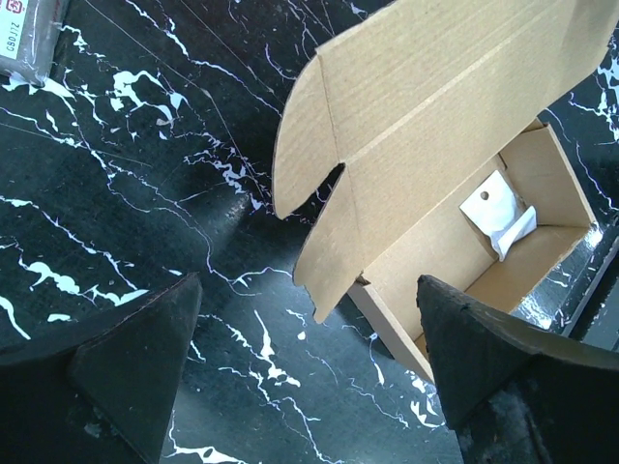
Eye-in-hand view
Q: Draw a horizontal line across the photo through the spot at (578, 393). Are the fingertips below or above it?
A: Above
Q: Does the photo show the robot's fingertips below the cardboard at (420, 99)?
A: Yes
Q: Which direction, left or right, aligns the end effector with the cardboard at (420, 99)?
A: Right
